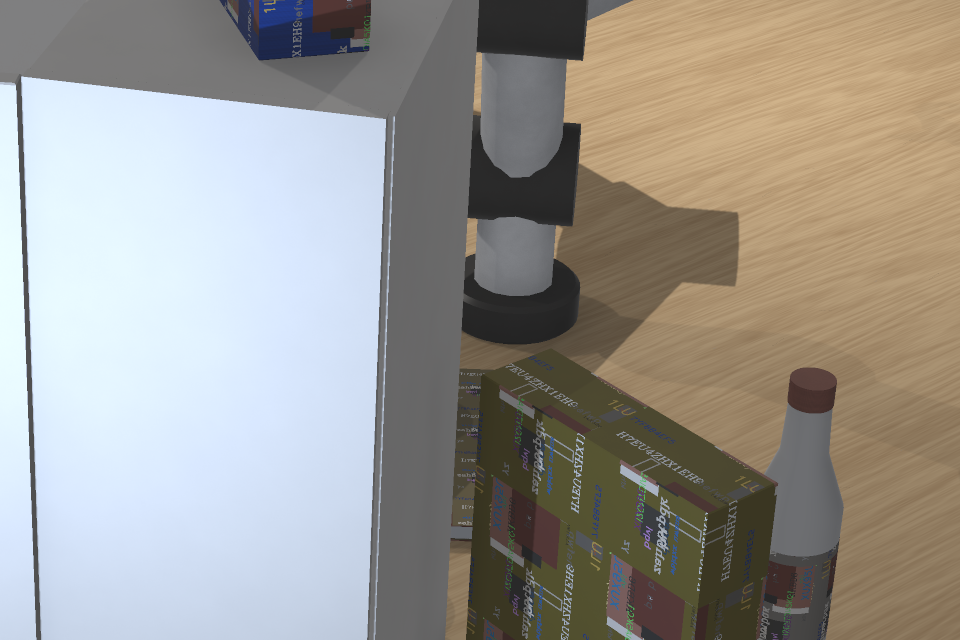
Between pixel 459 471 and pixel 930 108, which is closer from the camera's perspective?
pixel 459 471

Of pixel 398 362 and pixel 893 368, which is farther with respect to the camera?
pixel 893 368

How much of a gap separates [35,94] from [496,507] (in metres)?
0.424

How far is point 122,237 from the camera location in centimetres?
139.3

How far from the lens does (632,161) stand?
2511 mm

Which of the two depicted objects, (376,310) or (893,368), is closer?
(376,310)

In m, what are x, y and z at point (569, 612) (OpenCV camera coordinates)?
(0.054, 0.177, 1.596)

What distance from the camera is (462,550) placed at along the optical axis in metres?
1.910

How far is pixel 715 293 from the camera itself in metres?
2.282

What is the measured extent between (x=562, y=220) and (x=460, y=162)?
1.832 feet

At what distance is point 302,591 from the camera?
1479 millimetres

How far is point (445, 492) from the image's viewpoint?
67.57 inches

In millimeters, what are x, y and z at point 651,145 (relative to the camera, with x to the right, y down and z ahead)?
(165, -168, 2546)

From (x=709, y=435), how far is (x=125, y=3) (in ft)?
2.522

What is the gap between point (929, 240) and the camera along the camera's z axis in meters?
2.394

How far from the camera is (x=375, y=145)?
4.404ft

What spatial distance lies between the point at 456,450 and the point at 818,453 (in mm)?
388
